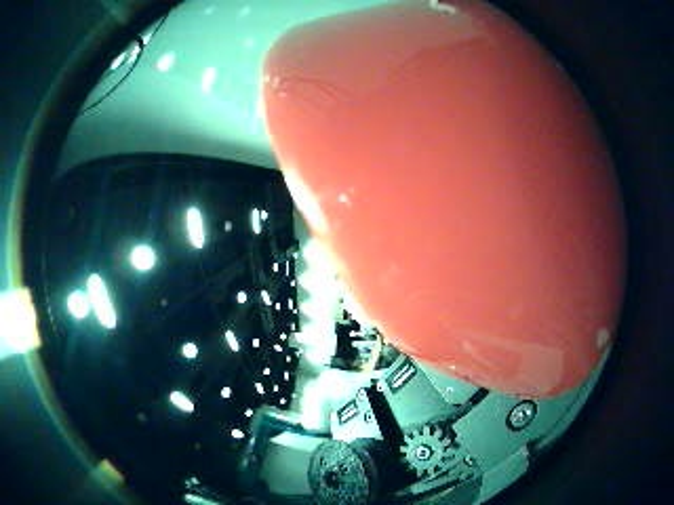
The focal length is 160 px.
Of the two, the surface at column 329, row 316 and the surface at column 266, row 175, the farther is the surface at column 329, row 316.
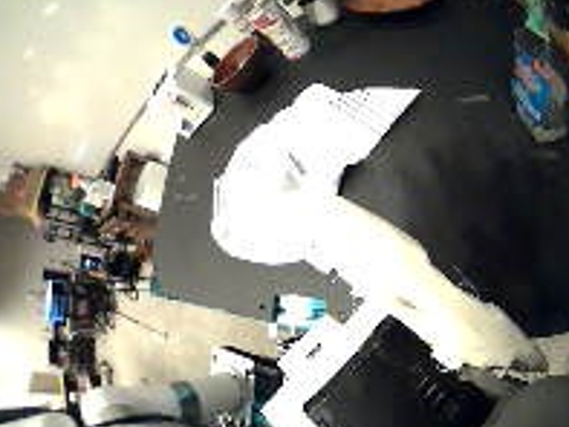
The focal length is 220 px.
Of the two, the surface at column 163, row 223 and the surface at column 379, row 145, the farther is the surface at column 163, row 223.
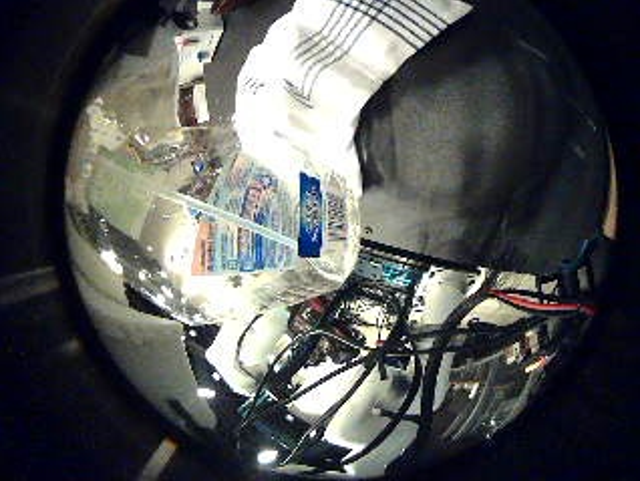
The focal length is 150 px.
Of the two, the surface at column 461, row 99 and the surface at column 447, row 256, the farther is the surface at column 447, row 256.
